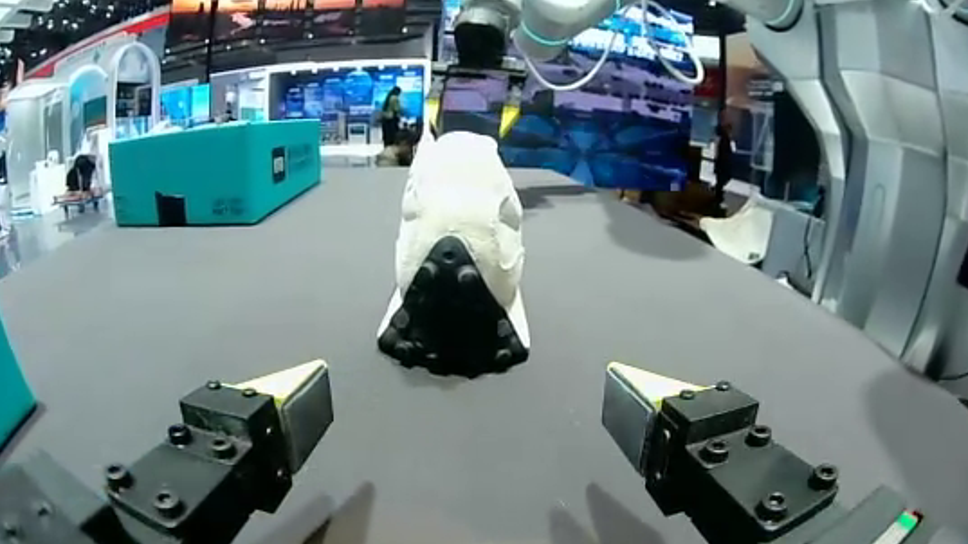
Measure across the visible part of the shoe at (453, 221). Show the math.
Physical size ≈ 13.4 cm
Endpoints: (453, 134), (453, 373)
Size in pixels = 373 − 134 = 239 px
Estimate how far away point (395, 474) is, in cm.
13.1
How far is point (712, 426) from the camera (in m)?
0.064
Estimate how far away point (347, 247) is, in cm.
40.2
